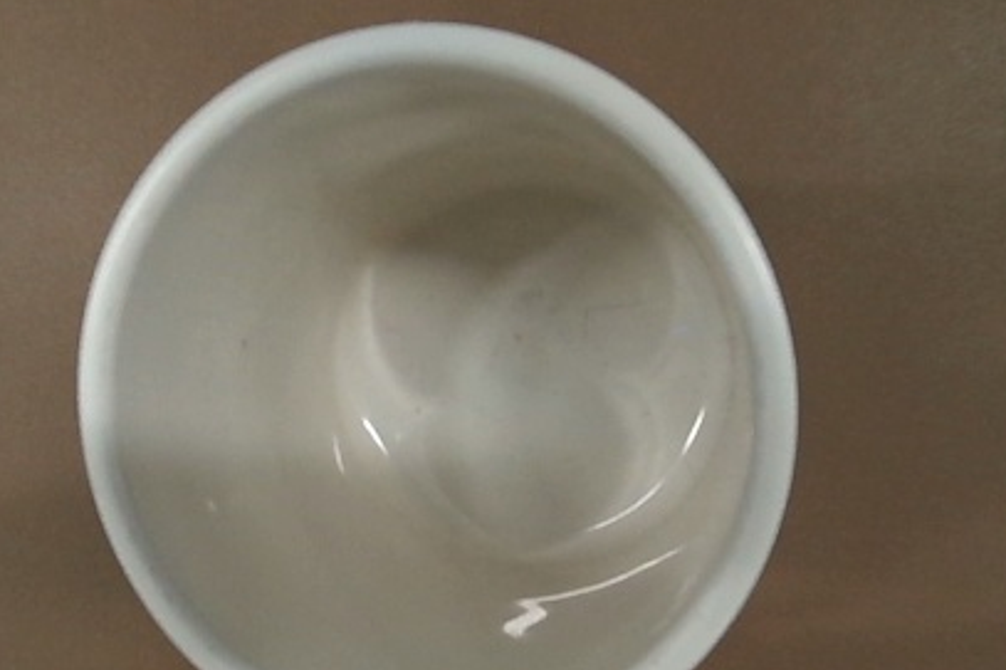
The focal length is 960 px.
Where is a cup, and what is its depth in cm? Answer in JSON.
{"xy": [436, 377], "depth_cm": 20.2}
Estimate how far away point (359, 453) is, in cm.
19.4
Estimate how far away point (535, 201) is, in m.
0.188
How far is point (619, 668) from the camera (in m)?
0.122
